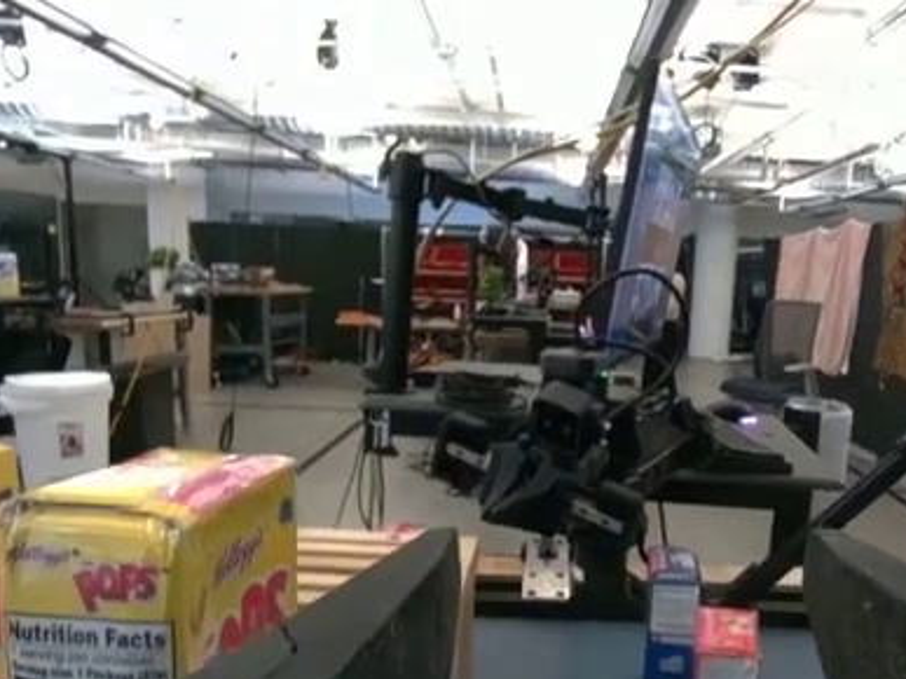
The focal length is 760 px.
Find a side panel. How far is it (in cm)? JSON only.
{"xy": [146, 584], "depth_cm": 15.5}
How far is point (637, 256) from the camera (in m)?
1.15
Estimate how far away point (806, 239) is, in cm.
537.8
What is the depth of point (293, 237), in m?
5.59
